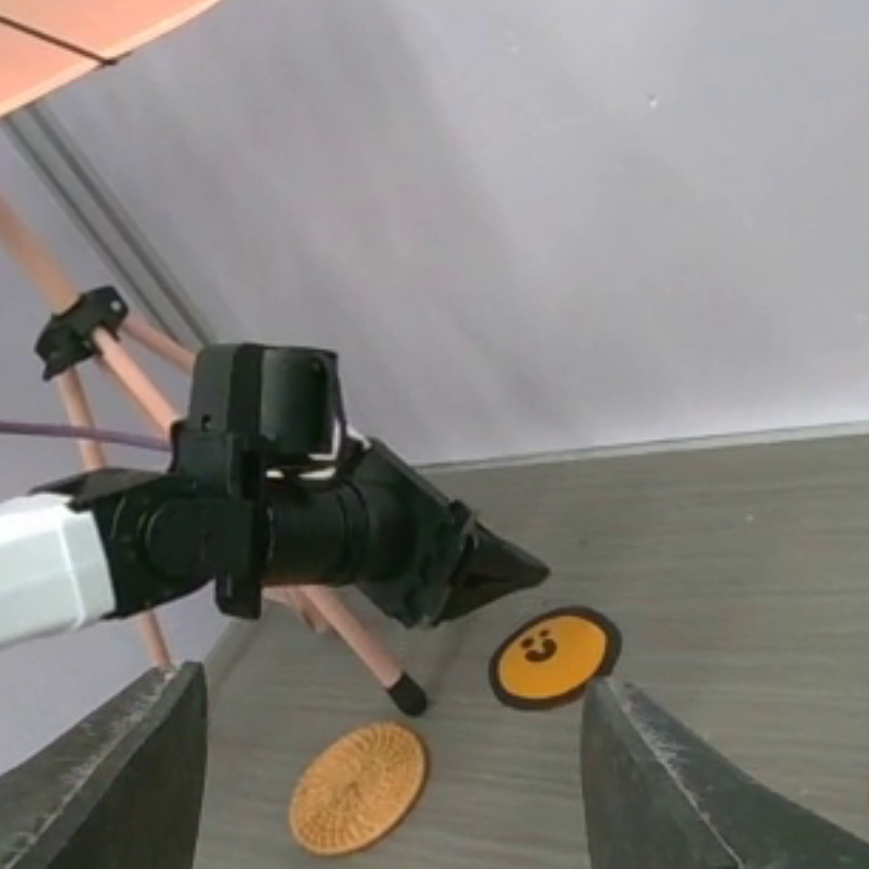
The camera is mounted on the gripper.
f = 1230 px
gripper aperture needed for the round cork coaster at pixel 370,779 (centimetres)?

Something like 9.8 cm.

